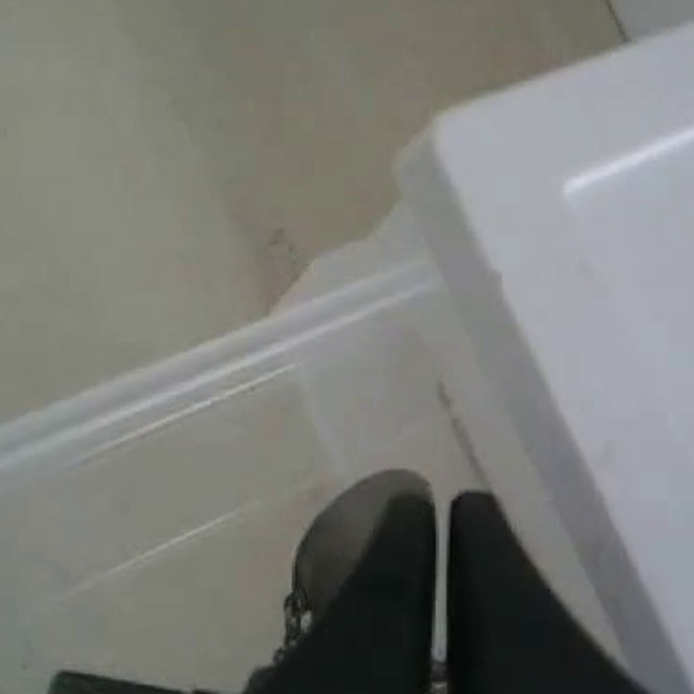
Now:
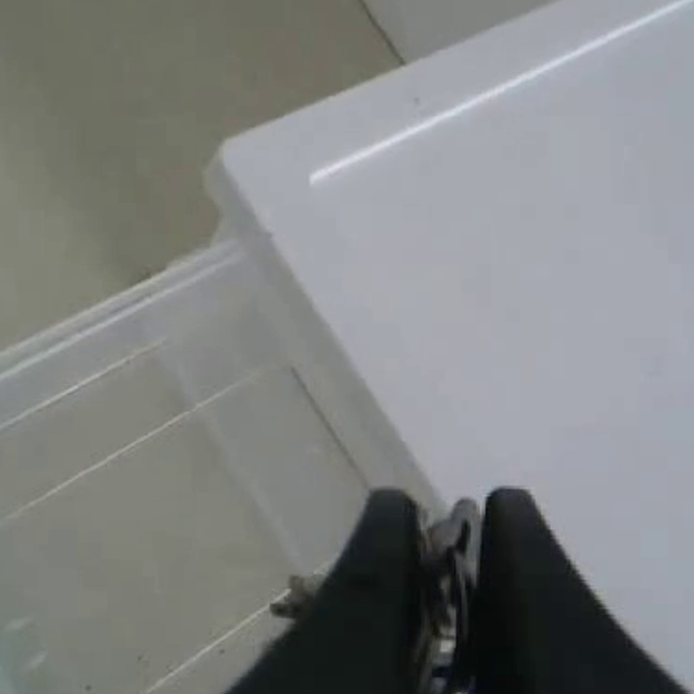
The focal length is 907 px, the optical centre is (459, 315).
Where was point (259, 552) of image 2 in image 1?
hidden
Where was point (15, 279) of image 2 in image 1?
[121, 233]
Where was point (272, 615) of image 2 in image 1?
hidden
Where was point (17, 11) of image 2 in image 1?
out of view
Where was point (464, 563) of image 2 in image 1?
on the gripper
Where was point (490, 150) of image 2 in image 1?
out of view
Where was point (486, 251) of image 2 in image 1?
out of view
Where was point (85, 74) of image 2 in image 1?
out of view
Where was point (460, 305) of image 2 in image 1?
out of view
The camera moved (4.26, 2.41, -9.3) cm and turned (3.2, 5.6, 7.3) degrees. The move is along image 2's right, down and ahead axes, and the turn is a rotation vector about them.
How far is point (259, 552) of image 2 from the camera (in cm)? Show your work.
Match in image 1: hidden, so can't triangulate
Estimated depth ≈ 45.3 cm
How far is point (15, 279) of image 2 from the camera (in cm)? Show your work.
Match in image 1: (121, 233)
Lens distortion: small
Corrected for the turn = (121, 233) rotated by (-3.2, -5.6, -7.3) degrees = (12, 332)
Parallax in y = 332 - 279 = 53 px
Pixels from centre = 332 - 315 = 17 px
Depth = (focal length * move down - pixels from centre * move ahead) / parallax = (907 * 2.41 - 17 * (-9.3)) / 53 = (2185.87 - (-158.1)) / 53 = 2343.97 / 53 = 44.2 cm
